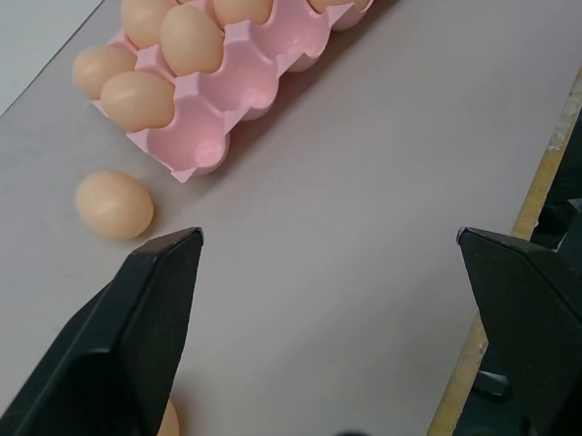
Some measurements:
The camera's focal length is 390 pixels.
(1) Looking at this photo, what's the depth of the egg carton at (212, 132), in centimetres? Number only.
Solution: 24.0
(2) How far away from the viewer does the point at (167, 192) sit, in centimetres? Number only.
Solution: 24.6
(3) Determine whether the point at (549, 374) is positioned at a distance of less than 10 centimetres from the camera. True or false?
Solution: True.
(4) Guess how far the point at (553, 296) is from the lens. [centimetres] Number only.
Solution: 6.6
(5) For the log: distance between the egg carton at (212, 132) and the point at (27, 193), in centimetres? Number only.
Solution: 15.0
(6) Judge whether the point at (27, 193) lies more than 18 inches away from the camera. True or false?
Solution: False.
